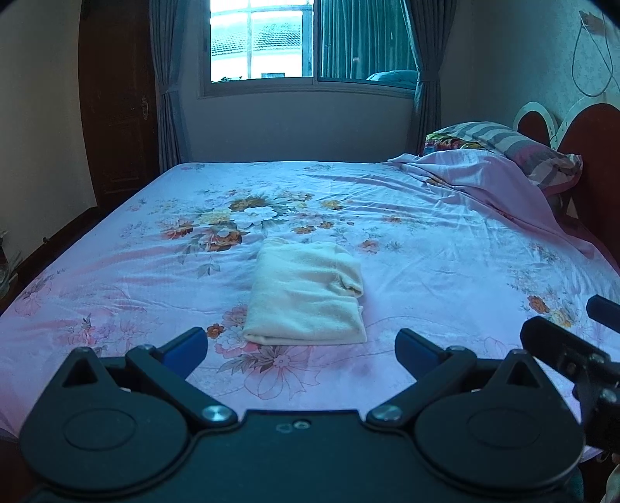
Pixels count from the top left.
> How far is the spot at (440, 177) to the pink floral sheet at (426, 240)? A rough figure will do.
509 millimeters
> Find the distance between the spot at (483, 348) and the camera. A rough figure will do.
398 millimeters
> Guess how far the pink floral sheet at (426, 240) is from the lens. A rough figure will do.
701 millimeters
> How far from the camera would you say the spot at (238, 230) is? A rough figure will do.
752 millimeters
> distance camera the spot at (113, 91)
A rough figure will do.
1737 millimeters
